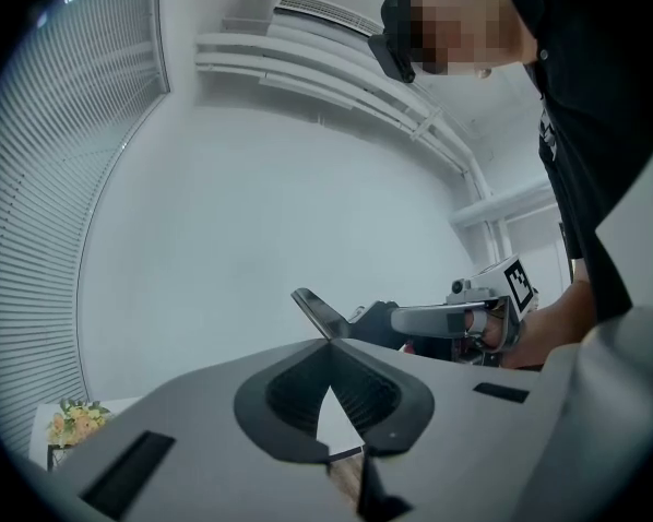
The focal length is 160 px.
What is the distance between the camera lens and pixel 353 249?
1.087 m

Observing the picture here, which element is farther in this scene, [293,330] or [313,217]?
[313,217]

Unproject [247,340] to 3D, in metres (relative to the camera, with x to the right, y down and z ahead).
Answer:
(-0.410, 0.410, 0.764)

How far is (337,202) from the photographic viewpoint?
111.5cm

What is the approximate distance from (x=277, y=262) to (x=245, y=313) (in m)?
0.323

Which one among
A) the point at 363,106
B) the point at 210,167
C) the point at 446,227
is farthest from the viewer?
the point at 446,227

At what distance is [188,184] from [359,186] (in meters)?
1.194

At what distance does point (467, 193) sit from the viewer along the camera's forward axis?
1.823 metres

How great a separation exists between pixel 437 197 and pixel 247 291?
213.5 cm

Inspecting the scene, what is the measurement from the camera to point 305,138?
1.132 m

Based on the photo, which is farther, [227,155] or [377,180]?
[377,180]

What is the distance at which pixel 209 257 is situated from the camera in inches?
30.23

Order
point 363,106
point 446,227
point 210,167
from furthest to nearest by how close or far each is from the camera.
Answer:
point 446,227 → point 363,106 → point 210,167

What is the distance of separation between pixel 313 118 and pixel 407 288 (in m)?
1.698

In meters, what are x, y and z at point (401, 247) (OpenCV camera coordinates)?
(0.606, -0.110, 1.256)

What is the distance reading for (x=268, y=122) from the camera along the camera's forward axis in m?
1.040

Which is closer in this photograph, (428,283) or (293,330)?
(293,330)

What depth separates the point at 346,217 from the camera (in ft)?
3.658

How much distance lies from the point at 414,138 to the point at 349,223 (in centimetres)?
126.2

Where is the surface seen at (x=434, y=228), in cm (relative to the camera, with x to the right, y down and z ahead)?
(110.7, -33.1, 149.1)

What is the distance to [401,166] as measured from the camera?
4.937 ft

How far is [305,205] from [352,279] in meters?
0.558

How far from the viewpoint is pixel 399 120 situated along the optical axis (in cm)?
120.4
